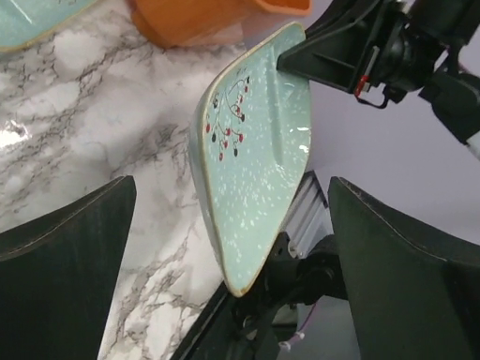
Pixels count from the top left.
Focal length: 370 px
Tell me whether the jaws would still fall short of the plate at pixel x=249, y=144 once pushed 0.18 m along their axis. (yes/no)
Answer:
No.
